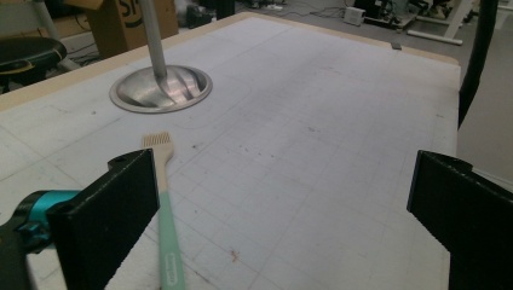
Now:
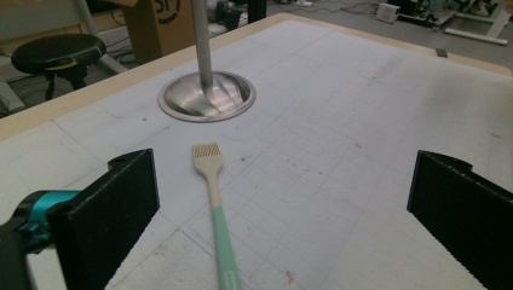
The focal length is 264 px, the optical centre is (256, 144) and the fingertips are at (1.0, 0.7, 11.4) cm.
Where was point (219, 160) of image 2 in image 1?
[169, 148]
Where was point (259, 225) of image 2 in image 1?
[206, 208]
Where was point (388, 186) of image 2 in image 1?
[338, 165]
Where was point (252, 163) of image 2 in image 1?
[203, 150]
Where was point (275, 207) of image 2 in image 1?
[224, 190]
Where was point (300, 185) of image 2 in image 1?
[251, 168]
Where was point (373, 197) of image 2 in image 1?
[323, 176]
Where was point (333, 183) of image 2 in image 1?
[284, 164]
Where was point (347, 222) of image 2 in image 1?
[296, 200]
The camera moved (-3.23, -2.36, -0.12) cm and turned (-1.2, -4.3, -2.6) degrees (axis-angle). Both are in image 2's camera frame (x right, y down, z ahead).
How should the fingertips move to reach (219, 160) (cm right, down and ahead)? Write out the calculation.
Match in image 1: (169, 148)
Lens distortion: small
Without the rotation = (169, 148) rotated by (1.2, 4.3, 2.6) degrees = (190, 139)
Parallax in x = 190 - 219 = -29 px
Pixels from centre = 190 - 256 = -66 px
Depth = (focal length * move right - pixels from centre * move ahead) / parallax = (264 * (-3.23) - (-66) * (-0.12)) / (-29) = (-852.72 - 7.92) / (-29) = -860.64 / (-29) = 29.7 cm
Right of the camera = (x - centre x) * depth / focal length = (219 - 256) * 29.7 / 264 = -4.2 cm
Down from the camera = (y - centre y) * depth / focal length = (160 - 144) * 29.7 / 264 = 1.8 cm
Offset = (right, down, depth) - fingertips = (-4.2, 1.8, 29.7) - (1.0, 0.7, 11.4) = (-5.2, 1.1, 18.3) cm
Would the fingertips close on that exact spot? no
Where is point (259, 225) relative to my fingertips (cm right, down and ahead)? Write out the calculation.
Match in image 1: (206, 208)
Lens distortion: small
Without the rotation = (206, 208) rotated by (1.2, 4.3, 2.6) degrees = (224, 200)
Parallax in x = 224 - 259 = -35 px
Pixels from centre = 224 - 256 = -32 px
Depth = (focal length * move right - pixels from centre * move ahead) / parallax = (264 * (-3.23) - (-32) * (-0.12)) / (-35) = (-852.72 - 3.84) / (-35) = -856.56 / (-35) = 24.5 cm
Right of the camera = (x - centre x) * depth / focal length = (259 - 256) * 24.5 / 264 = 0.3 cm
Down from the camera = (y - centre y) * depth / focal length = (225 - 144) * 24.5 / 264 = 7.5 cm
Offset = (right, down, depth) - fingertips = (0.3, 7.5, 24.5) - (1.0, 0.7, 11.4) = (-0.7, 6.8, 13.1) cm
Would the fingertips close on that exact spot? no
